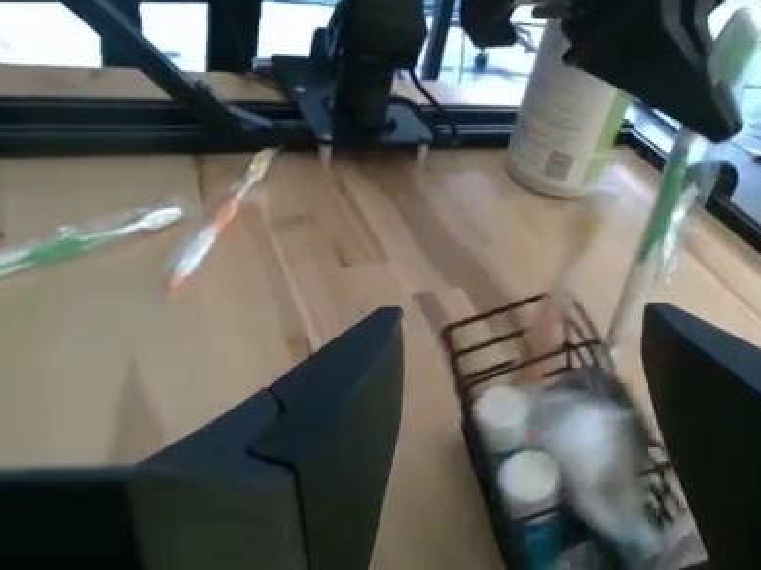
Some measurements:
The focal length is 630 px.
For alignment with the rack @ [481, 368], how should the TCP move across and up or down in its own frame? Left 0.5 centimetres, down 19.7 centimetres.
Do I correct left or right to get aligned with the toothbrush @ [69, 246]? Left.
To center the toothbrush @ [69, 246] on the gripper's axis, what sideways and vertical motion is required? Left 29.1 centimetres, down 11.4 centimetres.
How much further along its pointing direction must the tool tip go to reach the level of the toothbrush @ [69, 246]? 30.1 centimetres.
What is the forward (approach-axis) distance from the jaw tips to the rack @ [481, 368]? 27.9 centimetres.
